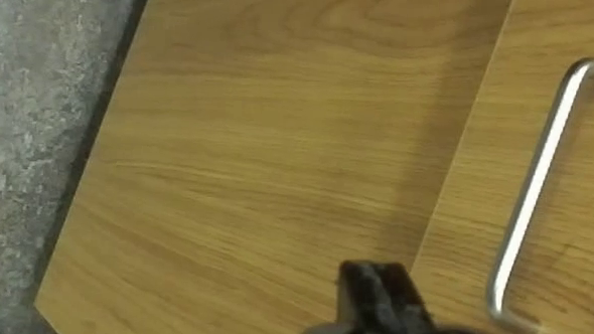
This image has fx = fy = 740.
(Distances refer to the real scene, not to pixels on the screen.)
How much is the distance from pixel (440, 132) to pixel (324, 141)? 10.1 centimeters
Let me know the depth of pixel (440, 132). Roughly 39.7 centimeters from the viewpoint.
Guess how far the silver bar handle at (537, 190) is from the lens. Approximately 30.1 centimeters.
distance from camera to pixel (244, 40)? It's 62.6 centimeters away.
Compare pixel (447, 96) with pixel (324, 141): which one is closer to the camera? Pixel (447, 96), by the look of it.
Pick the nearer of pixel (145, 61) and pixel (499, 164). I'd say pixel (499, 164).
For this image, determine the depth of pixel (81, 39). That's 95.5 centimeters.
Using depth, how far is pixel (447, 96) from the silver bar handle at (537, 190)? Approximately 11.3 centimeters.
